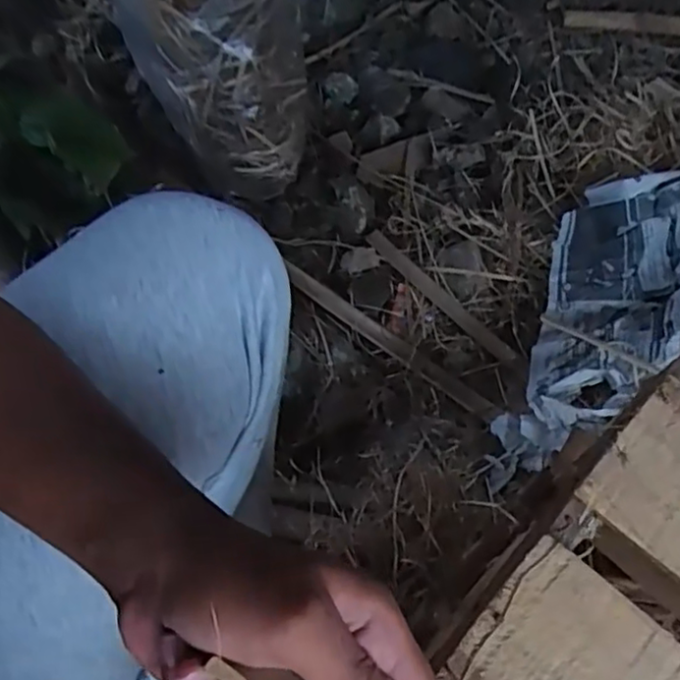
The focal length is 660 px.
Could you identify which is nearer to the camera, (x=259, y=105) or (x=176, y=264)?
(x=176, y=264)

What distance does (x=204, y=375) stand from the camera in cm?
38.7

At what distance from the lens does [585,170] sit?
3.130ft

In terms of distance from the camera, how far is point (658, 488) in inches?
13.13

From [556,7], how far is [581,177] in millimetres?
513

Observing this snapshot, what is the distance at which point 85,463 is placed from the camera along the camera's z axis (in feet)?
0.987

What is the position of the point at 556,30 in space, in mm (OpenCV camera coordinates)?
(400, -563, 1237)

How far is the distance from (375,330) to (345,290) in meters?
0.098

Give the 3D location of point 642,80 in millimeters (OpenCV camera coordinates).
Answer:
(520, -444, 1139)

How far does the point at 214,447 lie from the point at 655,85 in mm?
1092

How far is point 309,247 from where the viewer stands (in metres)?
0.998

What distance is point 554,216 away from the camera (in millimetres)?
964

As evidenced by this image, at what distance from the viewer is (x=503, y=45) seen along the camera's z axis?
1.235 metres

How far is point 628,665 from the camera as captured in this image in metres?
0.295

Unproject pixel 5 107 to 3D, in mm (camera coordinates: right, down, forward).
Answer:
(-372, -257, 800)

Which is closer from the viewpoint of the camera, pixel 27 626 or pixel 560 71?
pixel 27 626

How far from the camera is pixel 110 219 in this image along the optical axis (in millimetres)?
417

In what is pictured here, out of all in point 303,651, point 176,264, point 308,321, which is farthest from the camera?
point 308,321

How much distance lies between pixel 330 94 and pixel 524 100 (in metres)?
0.322

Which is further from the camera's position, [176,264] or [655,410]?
[176,264]

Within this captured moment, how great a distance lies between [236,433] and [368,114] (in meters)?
0.888

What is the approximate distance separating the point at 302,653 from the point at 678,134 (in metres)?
1.005

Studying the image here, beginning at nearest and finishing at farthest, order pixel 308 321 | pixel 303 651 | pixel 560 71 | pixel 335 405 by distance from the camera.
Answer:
pixel 303 651, pixel 335 405, pixel 308 321, pixel 560 71
